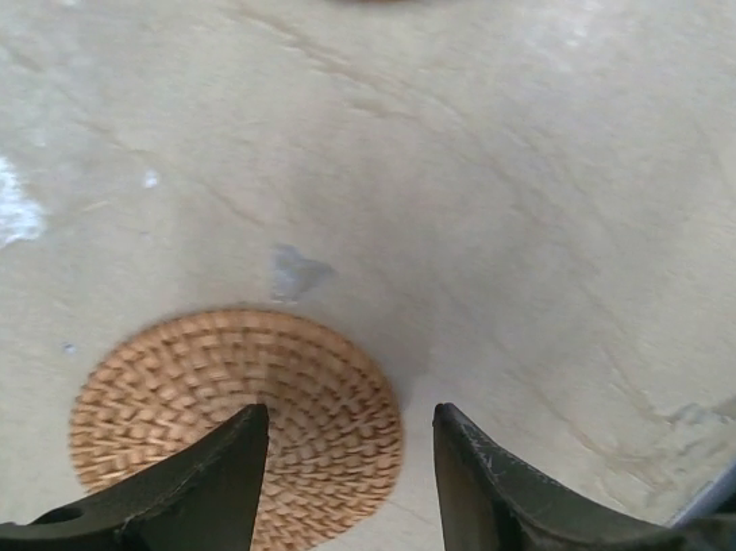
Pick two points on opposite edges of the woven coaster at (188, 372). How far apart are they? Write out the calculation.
True size: about 9.8 cm
Edges: (98, 365), (393, 485)
Size in the image = sqrt((393 - 98)^2 + (485 - 365)^2) = 318 px
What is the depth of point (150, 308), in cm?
14.1
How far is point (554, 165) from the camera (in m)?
0.135
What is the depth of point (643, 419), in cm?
18.2
